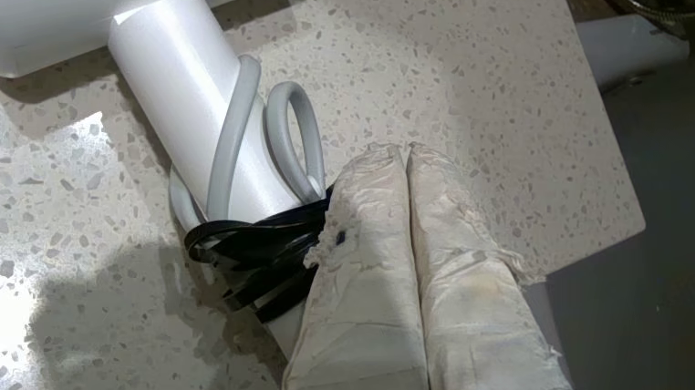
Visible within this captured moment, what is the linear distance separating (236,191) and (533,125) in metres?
0.179

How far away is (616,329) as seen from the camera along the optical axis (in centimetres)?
107.2

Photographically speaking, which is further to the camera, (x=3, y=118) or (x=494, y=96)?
(x=494, y=96)

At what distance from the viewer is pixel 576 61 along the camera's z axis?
1.024 feet

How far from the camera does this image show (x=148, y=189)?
0.210 m

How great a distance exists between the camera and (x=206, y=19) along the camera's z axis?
0.587 feet

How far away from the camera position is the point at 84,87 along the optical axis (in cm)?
20.8

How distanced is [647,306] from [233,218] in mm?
1124

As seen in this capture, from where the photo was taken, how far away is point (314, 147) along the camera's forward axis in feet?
0.595

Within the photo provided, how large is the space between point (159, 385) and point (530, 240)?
0.175 meters

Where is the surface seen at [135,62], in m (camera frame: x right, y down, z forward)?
(-0.063, -0.039, 0.173)

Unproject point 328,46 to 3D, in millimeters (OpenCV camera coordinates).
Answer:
(-8, -64, 251)

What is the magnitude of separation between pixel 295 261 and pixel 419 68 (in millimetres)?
140

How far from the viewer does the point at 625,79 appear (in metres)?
0.725

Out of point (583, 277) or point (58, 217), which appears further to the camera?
point (583, 277)

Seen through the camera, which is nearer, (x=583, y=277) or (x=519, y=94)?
(x=519, y=94)

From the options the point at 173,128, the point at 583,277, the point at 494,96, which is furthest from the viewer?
the point at 583,277

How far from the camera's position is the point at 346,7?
10.19 inches

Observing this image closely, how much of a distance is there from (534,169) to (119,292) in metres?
0.195

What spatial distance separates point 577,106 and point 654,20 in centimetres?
52.3

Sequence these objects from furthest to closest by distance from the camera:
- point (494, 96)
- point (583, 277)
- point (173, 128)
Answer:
point (583, 277) > point (494, 96) > point (173, 128)

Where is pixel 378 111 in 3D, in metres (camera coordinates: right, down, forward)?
(0.013, -0.036, 0.255)

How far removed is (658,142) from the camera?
1.022 meters
